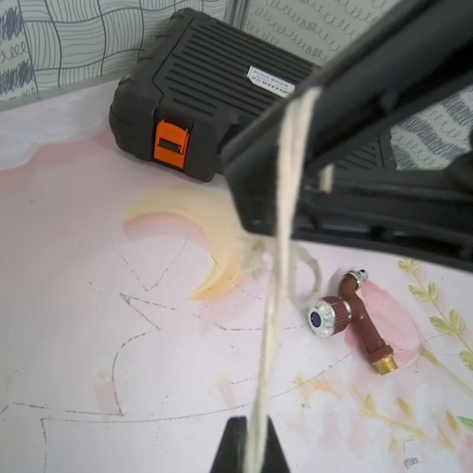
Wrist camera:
Depth aside, aligning with the orange latch at 171,138 needs a move of 9 cm to the left and 4 cm up.
Projected onto the approach axis, the distance from the fingertips to the orange latch at 171,138 comes to 31 cm.
In gripper coordinates, the vertical delta from the gripper's pointing axis to the black case at 187,85 is 9 cm up.
The camera sees the black case at 187,85 at a depth of 38 cm.
The left/right displacement of the brown tap at 340,310 relative to the tool tip is 10 cm to the right.
The brown tap at 340,310 lies ahead of the gripper tips, along the gripper axis, by 21 cm.
Laterally, the black case at 187,85 lies away from the gripper tips by 7 cm to the left.
